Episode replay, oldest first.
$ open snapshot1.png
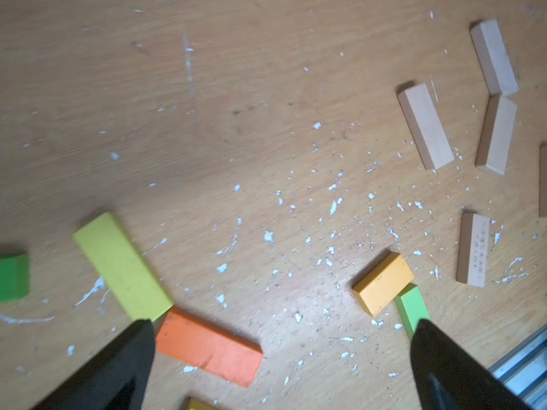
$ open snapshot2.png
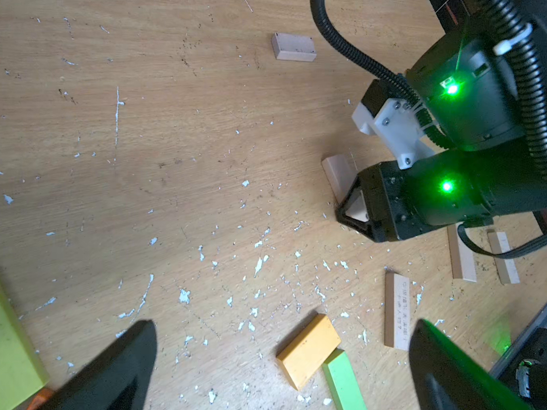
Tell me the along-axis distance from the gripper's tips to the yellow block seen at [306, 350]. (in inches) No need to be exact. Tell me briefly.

Roughly 4 inches ahead of the tips.

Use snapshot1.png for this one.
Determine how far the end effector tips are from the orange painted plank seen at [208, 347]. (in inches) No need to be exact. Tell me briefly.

roughly 6 inches

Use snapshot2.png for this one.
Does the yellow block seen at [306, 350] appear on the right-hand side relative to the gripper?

Yep

